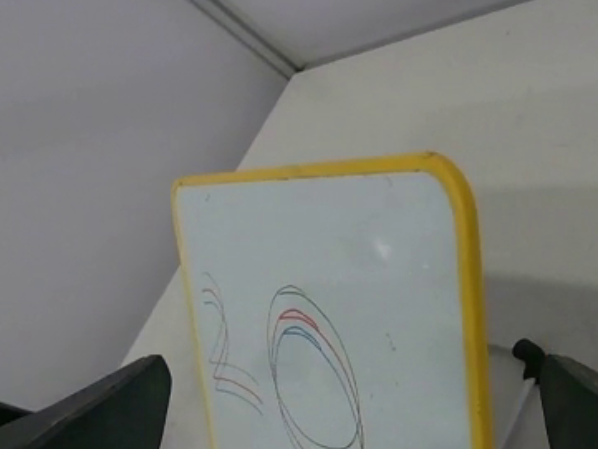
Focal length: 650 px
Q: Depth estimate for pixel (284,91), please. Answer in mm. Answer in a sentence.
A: From the viewpoint of this photo, pixel (284,91) is 933 mm away.
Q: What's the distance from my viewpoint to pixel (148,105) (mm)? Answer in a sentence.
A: In this image, the depth of pixel (148,105) is roughly 917 mm.
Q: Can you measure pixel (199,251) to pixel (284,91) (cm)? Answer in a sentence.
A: In the real scene, pixel (199,251) and pixel (284,91) are separated by 56.1 cm, point to point.
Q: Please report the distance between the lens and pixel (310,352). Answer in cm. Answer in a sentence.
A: In this image, the depth of pixel (310,352) is roughly 29.4 cm.
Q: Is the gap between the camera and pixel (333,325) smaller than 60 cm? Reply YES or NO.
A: YES
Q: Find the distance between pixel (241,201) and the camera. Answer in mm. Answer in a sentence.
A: In this image, the depth of pixel (241,201) is roughly 335 mm.
